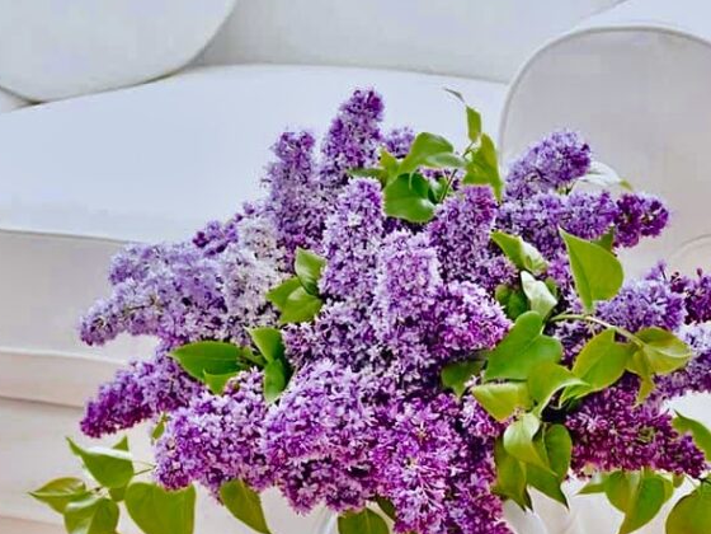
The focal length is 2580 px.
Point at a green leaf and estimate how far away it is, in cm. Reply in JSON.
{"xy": [593, 270], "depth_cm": 205.3}
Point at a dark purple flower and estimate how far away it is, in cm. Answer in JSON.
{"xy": [139, 396], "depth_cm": 218.9}
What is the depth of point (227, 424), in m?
2.05
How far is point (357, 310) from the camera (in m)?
2.10
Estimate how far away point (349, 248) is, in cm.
211.5
